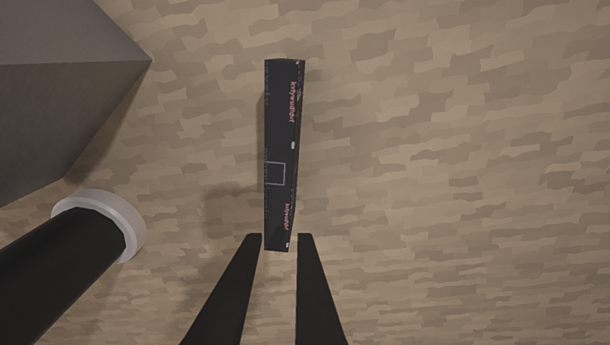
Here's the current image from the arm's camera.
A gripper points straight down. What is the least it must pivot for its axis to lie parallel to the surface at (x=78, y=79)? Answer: 0 deg
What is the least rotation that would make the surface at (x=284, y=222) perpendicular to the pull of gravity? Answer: 0 deg
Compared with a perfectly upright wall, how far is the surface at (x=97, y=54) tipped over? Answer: 0 deg
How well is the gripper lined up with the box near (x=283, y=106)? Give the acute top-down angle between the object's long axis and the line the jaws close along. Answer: 86 deg
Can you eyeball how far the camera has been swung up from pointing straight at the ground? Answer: 26 deg
